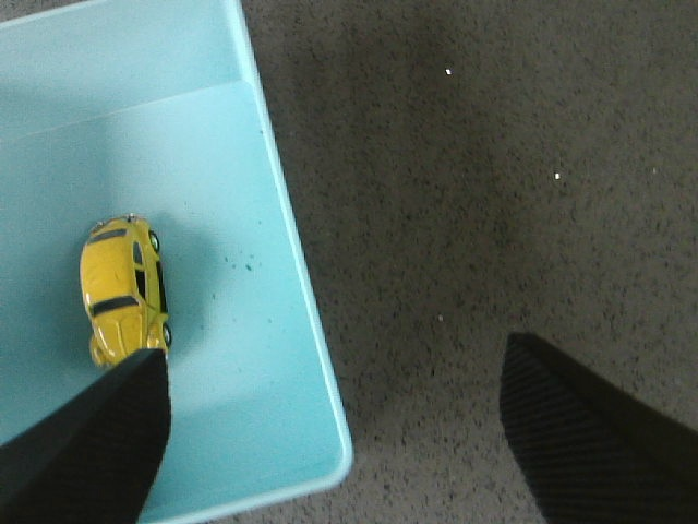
[request] the depth at point column 455, row 112?
[reply] 41.3 centimeters.
[request] Do you have the yellow beetle in sight?
[reply] Yes.
[request] Is the blue box at column 296, row 317 less than 20 centimeters away from where the picture was taken?
[reply] No.
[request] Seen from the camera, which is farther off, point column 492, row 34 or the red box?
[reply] Red box not visible.
